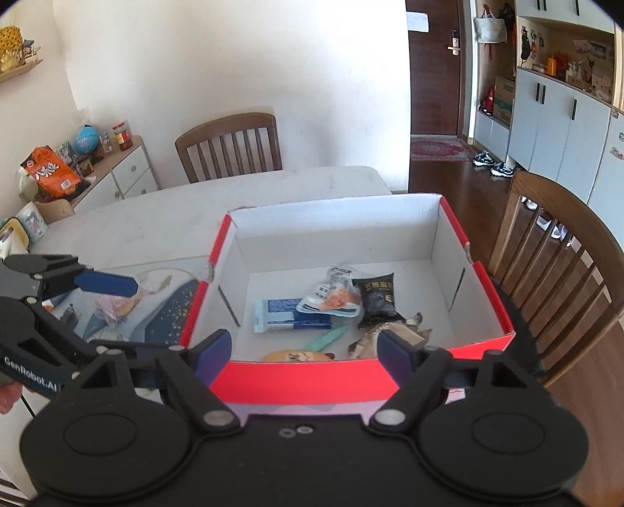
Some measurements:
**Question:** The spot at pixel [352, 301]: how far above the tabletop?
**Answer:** 2.0 cm

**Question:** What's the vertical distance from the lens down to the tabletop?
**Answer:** 29.6 cm

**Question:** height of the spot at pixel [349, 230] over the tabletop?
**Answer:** 6.3 cm

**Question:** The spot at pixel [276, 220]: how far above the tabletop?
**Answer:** 8.9 cm

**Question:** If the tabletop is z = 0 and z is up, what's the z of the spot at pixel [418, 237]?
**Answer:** 4.4 cm

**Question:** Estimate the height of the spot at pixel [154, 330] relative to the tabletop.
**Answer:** 0.0 cm

